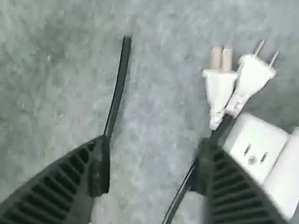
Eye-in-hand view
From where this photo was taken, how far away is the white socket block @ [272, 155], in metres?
about 0.25 metres

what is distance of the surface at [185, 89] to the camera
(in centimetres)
about 26 centimetres

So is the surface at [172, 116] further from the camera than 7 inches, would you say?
yes

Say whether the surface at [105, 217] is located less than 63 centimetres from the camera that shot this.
yes

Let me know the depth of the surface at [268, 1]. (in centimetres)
about 26 centimetres

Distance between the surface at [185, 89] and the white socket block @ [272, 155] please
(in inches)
about 3 inches

